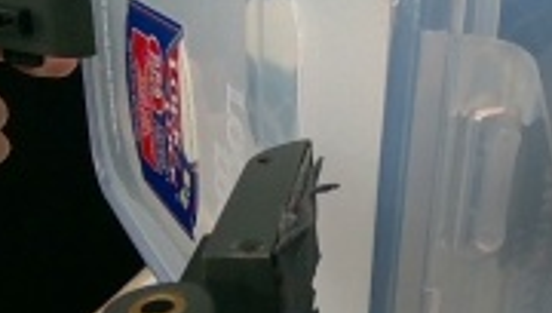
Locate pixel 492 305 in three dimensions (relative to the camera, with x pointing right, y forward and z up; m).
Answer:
(0.033, 0.099, -0.023)

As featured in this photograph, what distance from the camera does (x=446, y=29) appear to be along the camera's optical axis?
0.082 metres

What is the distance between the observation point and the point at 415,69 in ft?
0.272

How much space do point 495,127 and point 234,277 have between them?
0.042 m

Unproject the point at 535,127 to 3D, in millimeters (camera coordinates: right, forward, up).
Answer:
(37, 92, 4)

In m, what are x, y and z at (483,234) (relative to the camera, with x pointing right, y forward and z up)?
(0.030, 0.093, -0.011)

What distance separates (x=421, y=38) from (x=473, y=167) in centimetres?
2.0

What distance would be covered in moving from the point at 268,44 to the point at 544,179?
0.067 metres

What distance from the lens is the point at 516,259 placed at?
0.098m

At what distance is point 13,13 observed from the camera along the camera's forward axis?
230 mm

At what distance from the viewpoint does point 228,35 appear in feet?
0.550

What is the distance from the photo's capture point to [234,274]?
0.071m

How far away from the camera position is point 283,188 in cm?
8.6

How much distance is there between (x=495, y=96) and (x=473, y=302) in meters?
0.031

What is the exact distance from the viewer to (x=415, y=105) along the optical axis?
0.275ft

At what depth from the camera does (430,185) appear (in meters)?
0.088
